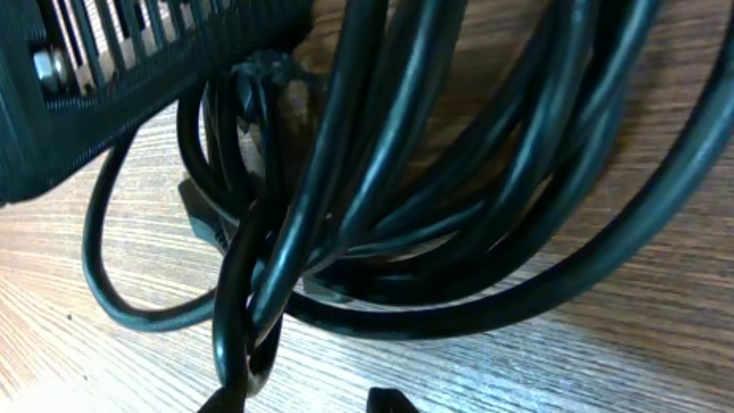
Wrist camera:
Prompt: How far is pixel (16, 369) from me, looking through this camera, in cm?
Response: 38.1

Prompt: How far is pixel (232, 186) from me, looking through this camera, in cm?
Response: 14.1

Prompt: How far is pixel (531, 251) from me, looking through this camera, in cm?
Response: 9.9

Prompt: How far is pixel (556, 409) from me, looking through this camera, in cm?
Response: 11.1

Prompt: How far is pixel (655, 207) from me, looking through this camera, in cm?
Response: 8.6

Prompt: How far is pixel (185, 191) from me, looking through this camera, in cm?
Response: 18.1

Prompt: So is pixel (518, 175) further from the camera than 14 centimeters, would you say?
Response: No

